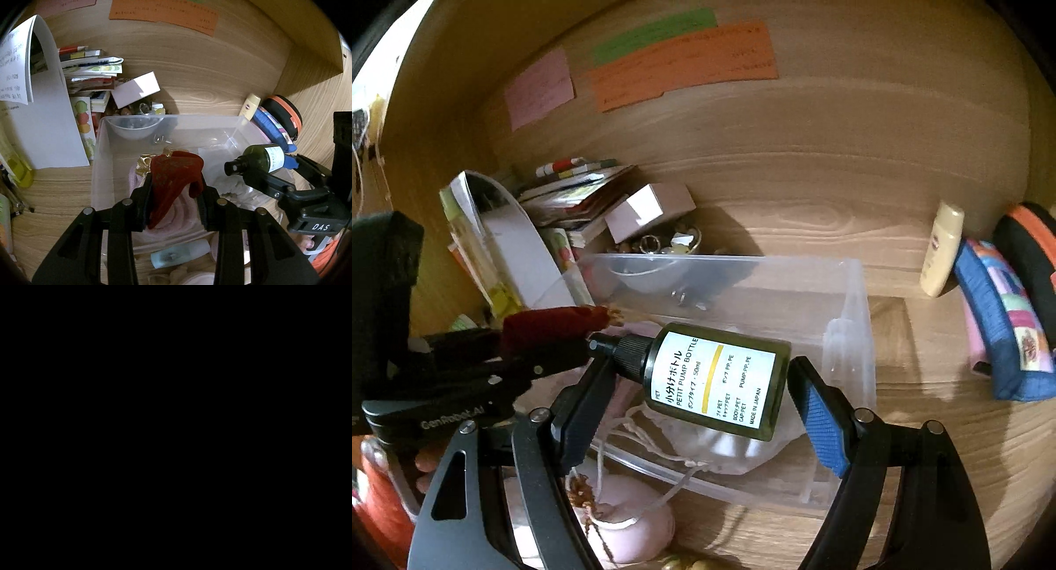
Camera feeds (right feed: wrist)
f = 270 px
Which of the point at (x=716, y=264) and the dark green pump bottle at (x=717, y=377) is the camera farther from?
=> point at (x=716, y=264)
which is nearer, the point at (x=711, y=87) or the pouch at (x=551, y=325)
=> pouch at (x=551, y=325)
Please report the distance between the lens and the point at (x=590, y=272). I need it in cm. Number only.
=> 27.3
